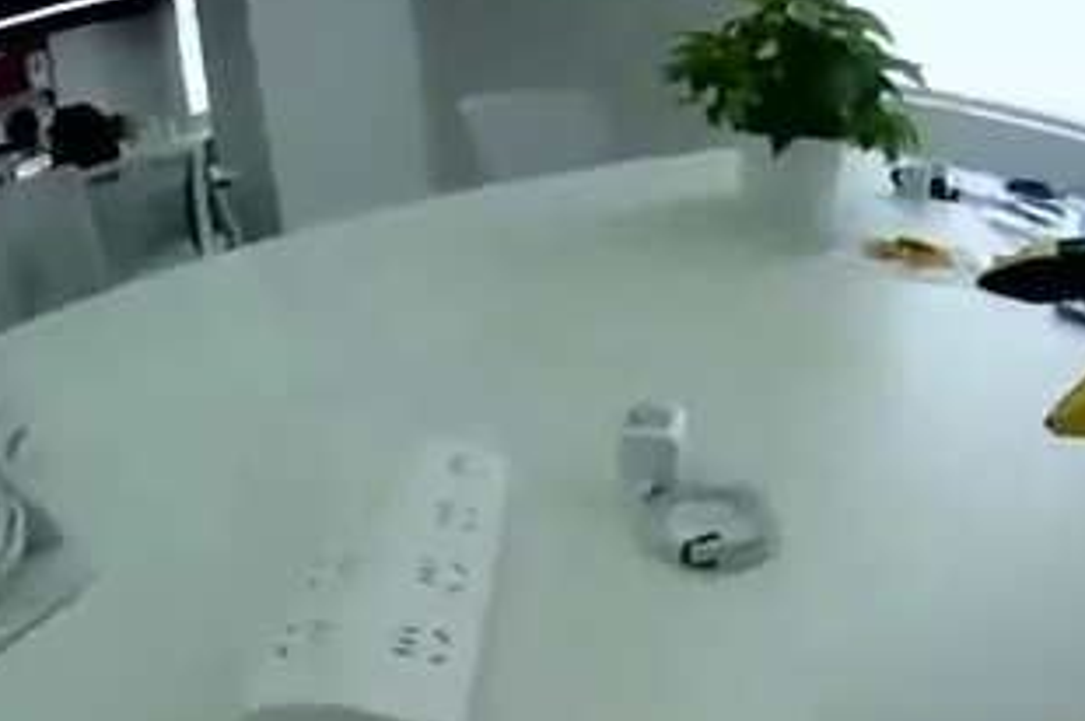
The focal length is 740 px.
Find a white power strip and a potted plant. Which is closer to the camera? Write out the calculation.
White power strip: pixel (369, 670), depth ≈ 28.4 cm
Potted plant: pixel (796, 75), depth ≈ 78.9 cm
Depths: 28.4 < 78.9
Answer: white power strip
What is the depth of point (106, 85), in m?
4.34
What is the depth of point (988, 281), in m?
0.29
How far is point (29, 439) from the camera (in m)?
0.59
